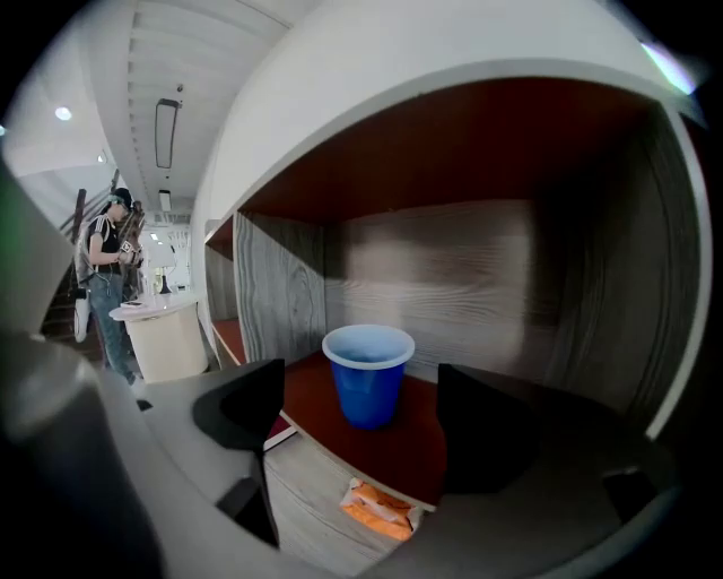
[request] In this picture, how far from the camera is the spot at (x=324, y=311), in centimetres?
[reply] 28
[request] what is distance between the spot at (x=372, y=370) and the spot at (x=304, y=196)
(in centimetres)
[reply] 16
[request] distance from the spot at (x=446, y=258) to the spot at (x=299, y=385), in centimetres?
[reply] 22
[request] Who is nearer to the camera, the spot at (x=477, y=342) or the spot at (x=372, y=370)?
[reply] spot at (x=372, y=370)
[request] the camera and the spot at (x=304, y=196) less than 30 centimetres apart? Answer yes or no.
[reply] Yes.
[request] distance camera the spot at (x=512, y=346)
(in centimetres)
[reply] 13
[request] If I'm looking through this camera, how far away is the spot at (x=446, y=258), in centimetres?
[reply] 17
